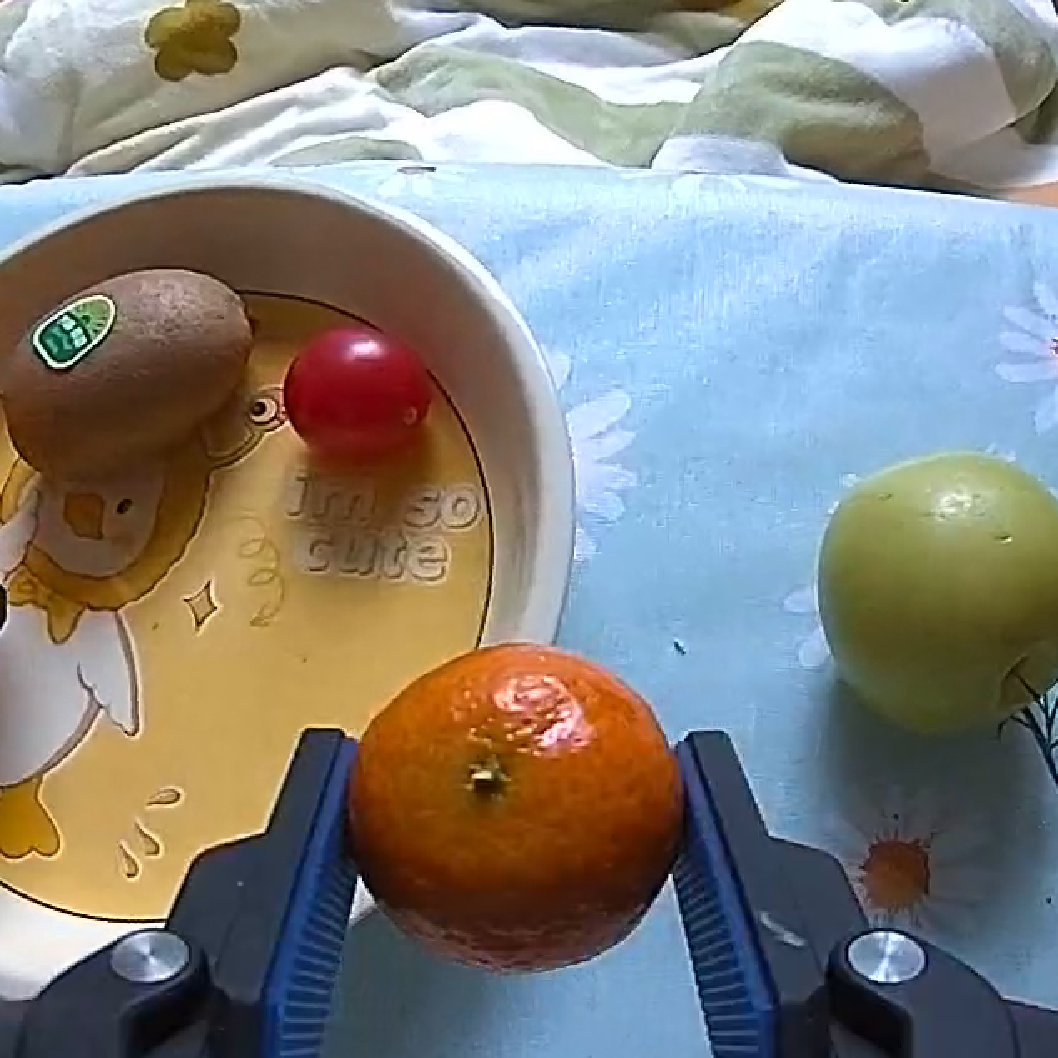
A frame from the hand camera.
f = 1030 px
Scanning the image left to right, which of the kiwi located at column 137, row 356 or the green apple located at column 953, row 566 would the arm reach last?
the green apple
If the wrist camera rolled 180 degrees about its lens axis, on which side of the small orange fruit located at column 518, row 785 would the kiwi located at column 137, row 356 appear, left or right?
right
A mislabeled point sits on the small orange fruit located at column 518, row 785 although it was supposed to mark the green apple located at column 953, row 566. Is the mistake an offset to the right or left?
left
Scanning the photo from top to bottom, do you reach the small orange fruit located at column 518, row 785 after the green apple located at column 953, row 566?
yes
